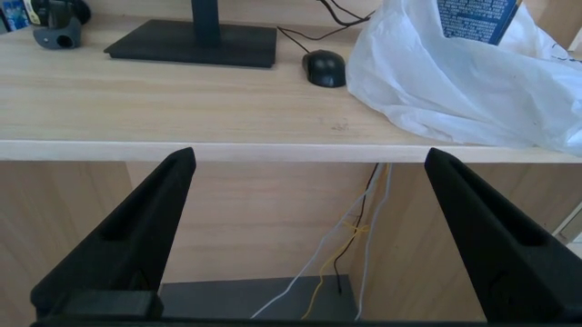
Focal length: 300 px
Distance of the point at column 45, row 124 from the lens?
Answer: 10.1 in
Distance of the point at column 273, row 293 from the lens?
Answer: 44.2 in
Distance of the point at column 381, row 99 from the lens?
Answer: 12.4 in
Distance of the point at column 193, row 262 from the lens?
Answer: 43.3 in
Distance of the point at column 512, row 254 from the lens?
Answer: 3.1 in
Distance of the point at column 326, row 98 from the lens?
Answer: 13.7 in
